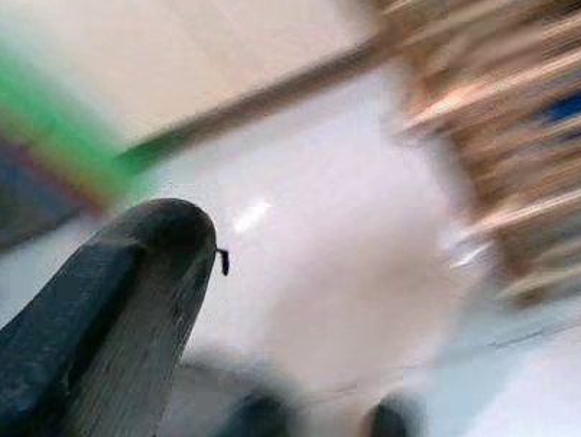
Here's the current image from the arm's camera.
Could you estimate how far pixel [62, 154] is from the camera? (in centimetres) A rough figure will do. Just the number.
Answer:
105
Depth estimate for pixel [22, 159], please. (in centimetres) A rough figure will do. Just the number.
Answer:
105
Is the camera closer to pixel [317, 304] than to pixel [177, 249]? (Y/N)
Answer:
N.
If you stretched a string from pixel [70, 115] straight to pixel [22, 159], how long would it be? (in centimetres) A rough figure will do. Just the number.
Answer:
11
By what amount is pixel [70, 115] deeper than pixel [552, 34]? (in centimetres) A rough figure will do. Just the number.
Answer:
70
